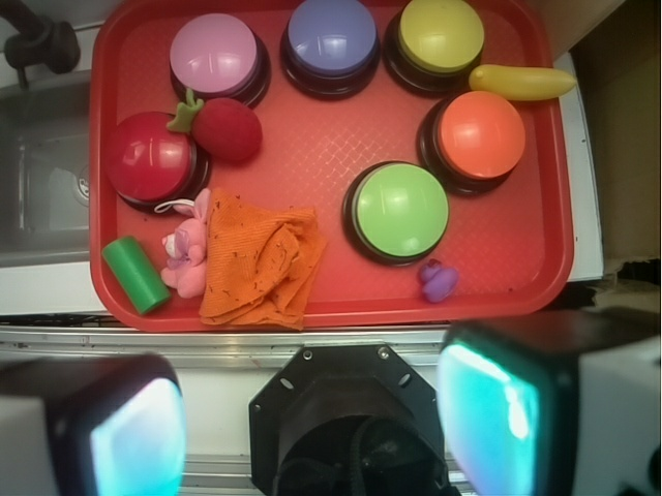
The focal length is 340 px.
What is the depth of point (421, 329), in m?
0.28
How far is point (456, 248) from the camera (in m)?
0.30
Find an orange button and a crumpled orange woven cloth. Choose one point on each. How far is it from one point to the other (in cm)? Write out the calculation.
Orange button: pixel (481, 134), depth: about 27.0 cm
Crumpled orange woven cloth: pixel (259, 258), depth: about 25.6 cm
Difference in the image plane: about 20.3 cm
Depth difference = 27.0 - 25.6 = 1.4 cm
Distance = sqrt(difference in the image plane^2 + depth difference^2) = sqrt(20.3^2 + 1.4^2) = 20.3 cm
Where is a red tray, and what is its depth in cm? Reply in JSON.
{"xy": [331, 145], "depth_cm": 29.5}
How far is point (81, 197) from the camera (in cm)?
29.0
